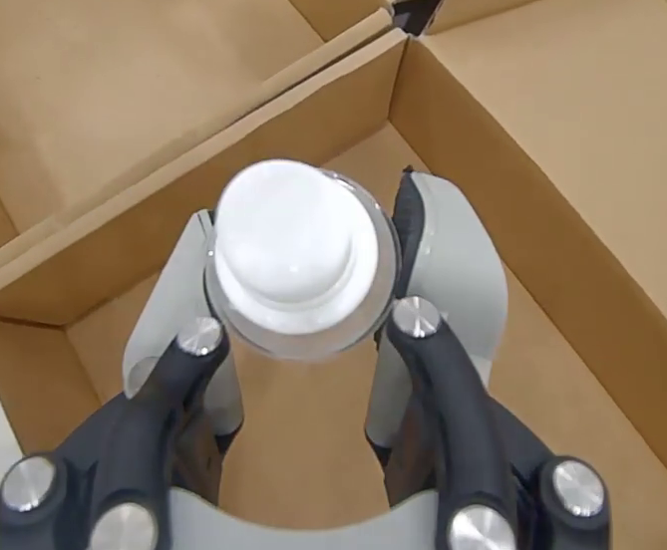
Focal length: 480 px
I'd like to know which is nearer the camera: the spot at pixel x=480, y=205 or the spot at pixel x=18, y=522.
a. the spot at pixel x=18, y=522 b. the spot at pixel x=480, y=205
a
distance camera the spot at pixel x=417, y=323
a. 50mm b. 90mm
b
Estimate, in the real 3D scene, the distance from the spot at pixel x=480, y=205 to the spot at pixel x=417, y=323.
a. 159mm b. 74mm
a
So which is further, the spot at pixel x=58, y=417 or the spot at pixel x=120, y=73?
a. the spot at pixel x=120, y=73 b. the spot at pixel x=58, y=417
a
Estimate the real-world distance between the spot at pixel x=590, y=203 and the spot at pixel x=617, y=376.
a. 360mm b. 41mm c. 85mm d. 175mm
c
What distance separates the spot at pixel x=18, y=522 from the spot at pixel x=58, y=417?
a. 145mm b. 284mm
a
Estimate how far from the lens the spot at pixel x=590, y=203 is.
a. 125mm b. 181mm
b
